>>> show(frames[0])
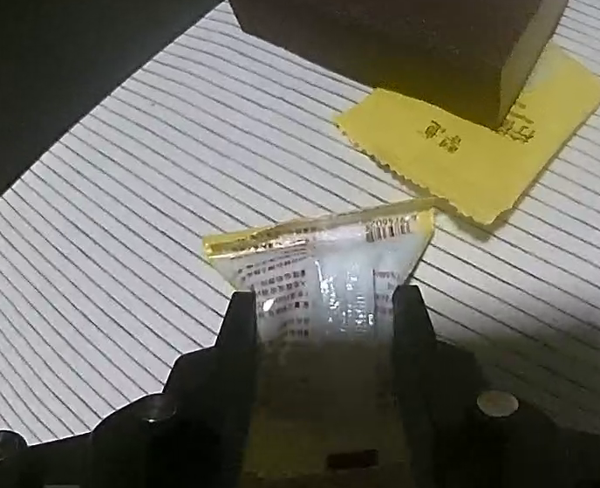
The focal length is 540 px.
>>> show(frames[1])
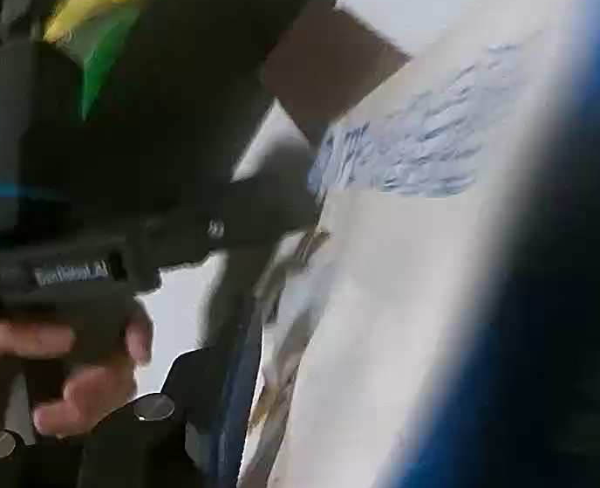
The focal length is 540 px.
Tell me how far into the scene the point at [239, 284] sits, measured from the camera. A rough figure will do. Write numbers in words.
three hundred forty-nine millimetres
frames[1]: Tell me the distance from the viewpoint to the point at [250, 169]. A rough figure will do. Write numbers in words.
three hundred seventy-seven millimetres
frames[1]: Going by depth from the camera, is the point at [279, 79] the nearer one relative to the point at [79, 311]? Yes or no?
no
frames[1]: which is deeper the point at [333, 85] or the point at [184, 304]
the point at [184, 304]
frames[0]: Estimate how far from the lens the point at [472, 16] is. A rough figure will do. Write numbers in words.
one hundred twenty-one millimetres
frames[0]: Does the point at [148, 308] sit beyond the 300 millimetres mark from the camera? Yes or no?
no
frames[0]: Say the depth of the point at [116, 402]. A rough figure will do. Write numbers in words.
one hundred thirty-six millimetres
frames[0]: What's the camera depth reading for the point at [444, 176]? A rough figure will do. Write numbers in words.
one hundred thirty-two millimetres
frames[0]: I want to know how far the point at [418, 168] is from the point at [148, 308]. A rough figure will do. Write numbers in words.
eighty-two millimetres
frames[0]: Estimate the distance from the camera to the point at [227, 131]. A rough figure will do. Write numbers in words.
one hundred sixty millimetres
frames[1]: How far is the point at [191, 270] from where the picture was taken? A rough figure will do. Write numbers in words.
four hundred two millimetres
